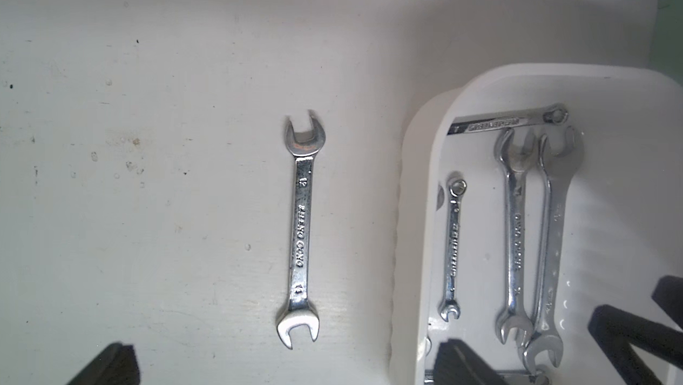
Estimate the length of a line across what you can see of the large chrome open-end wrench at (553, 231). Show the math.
True span ≈ 14.4 cm
Opposite edges: (541, 352), (561, 152)
Span in the image = √((561 − 541)² + (352 − 152)²) = 201 px
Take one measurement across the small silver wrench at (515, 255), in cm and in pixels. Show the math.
True span ≈ 12.9 cm
Opposite edges: (515, 146), (515, 329)
Span in the image = 329 − 146 = 183 px
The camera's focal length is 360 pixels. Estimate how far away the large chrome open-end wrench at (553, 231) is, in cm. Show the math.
Depth = focal length × true span ÷ span in the image = 360 × 14.4 ÷ 201 = 25.8 cm
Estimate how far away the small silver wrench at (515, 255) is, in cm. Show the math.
Depth = focal length × true span ÷ span in the image = 360 × 12.9 ÷ 183 = 25.4 cm
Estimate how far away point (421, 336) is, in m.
0.200
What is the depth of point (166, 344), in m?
0.250
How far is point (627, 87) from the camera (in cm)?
21.1
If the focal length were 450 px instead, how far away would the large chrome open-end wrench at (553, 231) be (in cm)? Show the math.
Depth = focal length × true span ÷ span in the image = 450 × 14.4 ÷ 201 = 32.2 cm
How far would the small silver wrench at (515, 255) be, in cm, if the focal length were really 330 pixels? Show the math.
Depth = focal length × true span ÷ span in the image = 330 × 12.9 ÷ 183 = 23.3 cm
